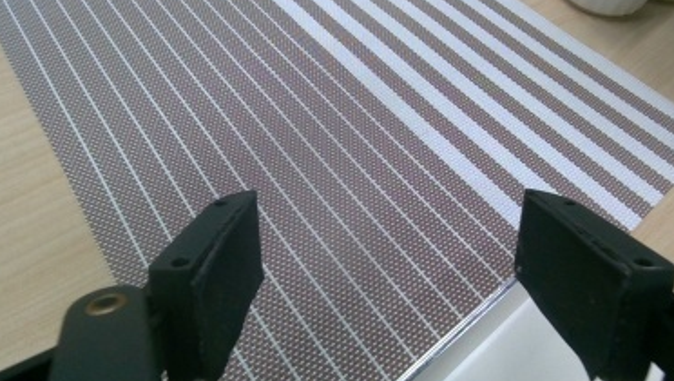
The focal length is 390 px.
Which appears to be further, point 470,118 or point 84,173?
point 470,118

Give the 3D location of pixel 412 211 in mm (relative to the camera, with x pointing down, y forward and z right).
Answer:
(10, 181, 35)

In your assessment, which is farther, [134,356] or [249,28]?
[249,28]

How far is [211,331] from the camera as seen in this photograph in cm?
6.9

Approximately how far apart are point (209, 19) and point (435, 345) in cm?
22.9

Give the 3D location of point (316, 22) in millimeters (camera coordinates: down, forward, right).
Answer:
(-108, 254, -13)

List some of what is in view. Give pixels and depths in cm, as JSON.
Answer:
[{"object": "woven striped placemat", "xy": [328, 109], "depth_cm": 21.3}]

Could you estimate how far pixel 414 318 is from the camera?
0.511 feet

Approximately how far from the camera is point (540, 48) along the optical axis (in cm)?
25.2

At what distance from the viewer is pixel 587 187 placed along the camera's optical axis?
19.3cm

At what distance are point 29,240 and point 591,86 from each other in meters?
0.305

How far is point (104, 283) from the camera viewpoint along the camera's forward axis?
158 millimetres

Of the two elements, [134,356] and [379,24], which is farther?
[379,24]

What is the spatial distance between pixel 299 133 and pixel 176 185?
64 mm

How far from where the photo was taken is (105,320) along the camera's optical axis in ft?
0.196

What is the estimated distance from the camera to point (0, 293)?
15.4 centimetres

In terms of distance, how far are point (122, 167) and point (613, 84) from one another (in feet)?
0.928

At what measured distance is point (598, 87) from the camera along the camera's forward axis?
234 millimetres
